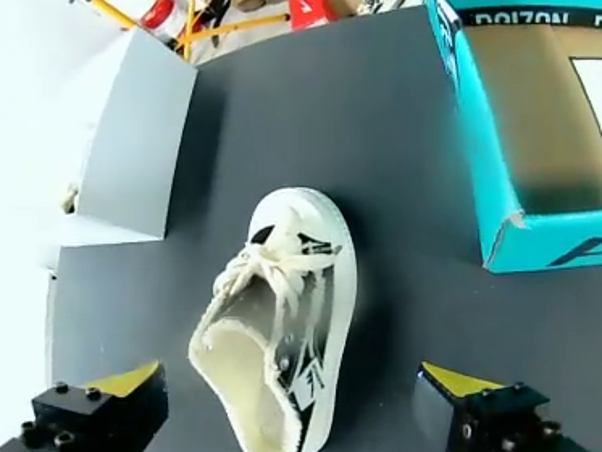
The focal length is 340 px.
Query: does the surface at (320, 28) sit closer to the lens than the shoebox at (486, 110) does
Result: No.
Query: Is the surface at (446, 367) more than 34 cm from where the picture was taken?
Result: No.
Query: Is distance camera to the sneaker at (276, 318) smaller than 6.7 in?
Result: No.
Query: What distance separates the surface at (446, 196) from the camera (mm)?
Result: Roughly 284 mm from the viewpoint.
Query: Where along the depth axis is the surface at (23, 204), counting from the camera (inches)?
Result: The camera is 20.7 in from the surface at (23, 204).
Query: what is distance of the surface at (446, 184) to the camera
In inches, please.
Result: Close to 11.3 in.
